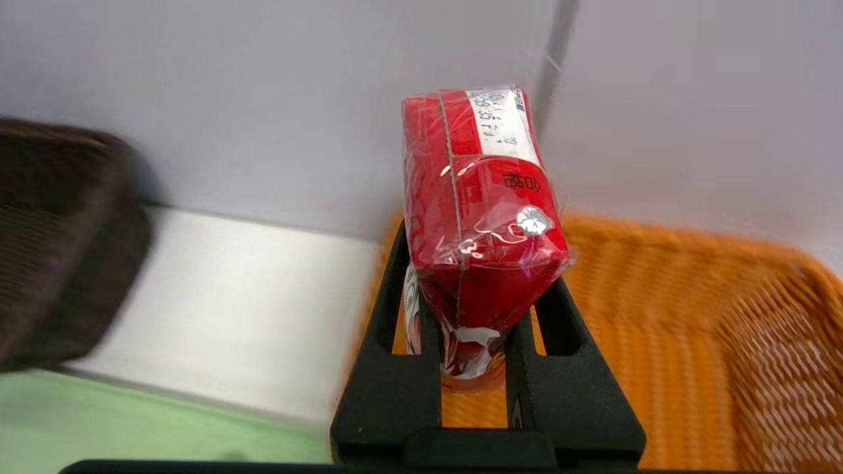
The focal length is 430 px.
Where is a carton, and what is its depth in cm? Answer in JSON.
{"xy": [477, 210], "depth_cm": 7.1}
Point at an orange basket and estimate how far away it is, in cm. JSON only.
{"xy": [724, 342], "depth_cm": 32.8}
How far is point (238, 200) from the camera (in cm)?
38.6
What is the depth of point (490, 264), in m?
0.067
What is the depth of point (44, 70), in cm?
28.5
